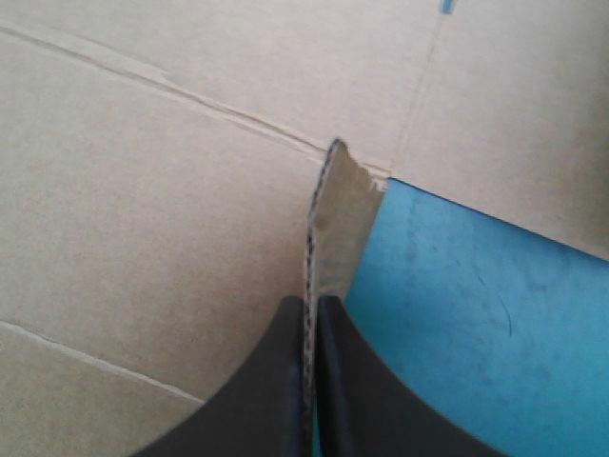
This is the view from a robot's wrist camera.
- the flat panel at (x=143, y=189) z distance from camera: 6.6 in.
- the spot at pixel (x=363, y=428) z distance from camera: 2.6 in.
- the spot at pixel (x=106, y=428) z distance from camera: 6.4 in.
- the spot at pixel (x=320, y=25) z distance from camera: 6.5 in.
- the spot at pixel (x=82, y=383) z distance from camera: 6.5 in.
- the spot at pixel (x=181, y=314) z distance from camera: 6.5 in.
